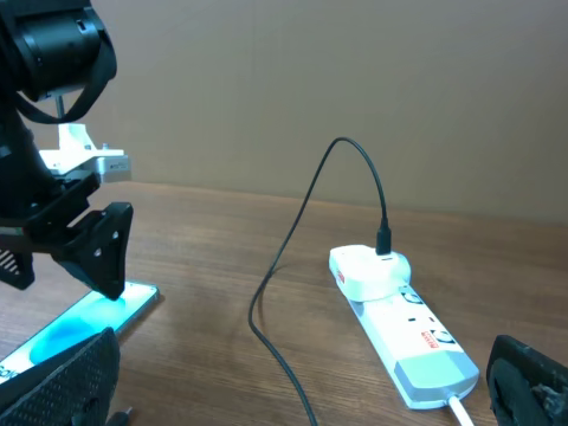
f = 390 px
Operator: So how far away from us is point column 468, row 268 in this picture, in cm?
Robot: 45.9 centimetres
Operator: So how far away from us is point column 226, row 213 in this picture, in cm?
Robot: 59.6 centimetres
Operator: So how far away from us is point column 272, row 307 in this picture, in cm?
Robot: 39.6 centimetres
Operator: So how far away from us is point column 234, row 298 in this picture, in cm?
Robot: 40.9 centimetres
